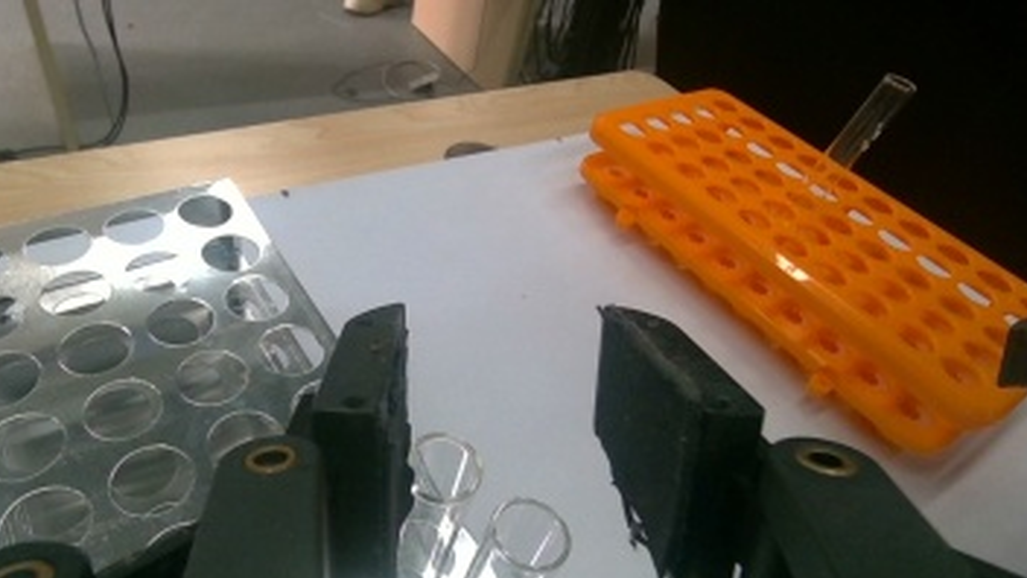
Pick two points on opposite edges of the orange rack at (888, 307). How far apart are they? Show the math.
Real size ≈ 23.8 cm
Edge pixels: (594, 128), (1018, 401)
Size in the image = sqrt((1018 - 594)^2 + (401 - 128)^2) = 504 px
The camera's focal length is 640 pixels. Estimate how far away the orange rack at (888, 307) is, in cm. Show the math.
Depth = focal length * real size / size in the image = 640 * 23.8 / 504 = 30.2 cm
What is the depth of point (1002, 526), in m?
0.278
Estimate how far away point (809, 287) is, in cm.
29.4
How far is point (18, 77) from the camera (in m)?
1.603
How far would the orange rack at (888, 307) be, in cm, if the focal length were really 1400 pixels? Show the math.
Depth = focal length * real size / size in the image = 1400 * 23.8 / 504 = 66.1 cm
